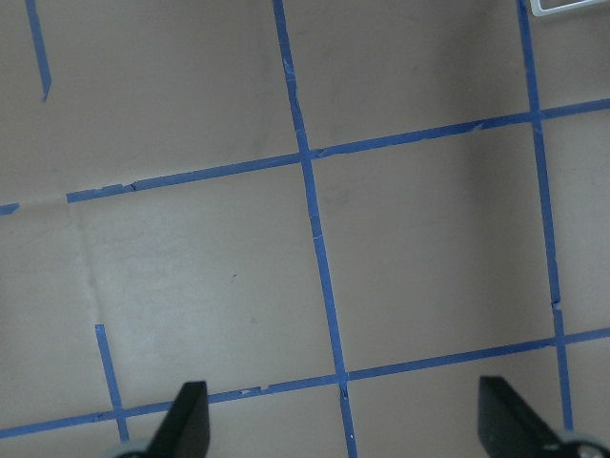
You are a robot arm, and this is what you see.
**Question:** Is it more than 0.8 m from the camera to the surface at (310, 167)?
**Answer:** nope

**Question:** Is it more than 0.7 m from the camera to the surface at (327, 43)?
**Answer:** nope

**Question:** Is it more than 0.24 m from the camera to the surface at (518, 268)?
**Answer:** yep

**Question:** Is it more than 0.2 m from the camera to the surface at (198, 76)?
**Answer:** yep

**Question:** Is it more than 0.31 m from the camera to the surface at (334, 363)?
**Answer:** yep

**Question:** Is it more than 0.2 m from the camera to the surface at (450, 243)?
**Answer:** yep

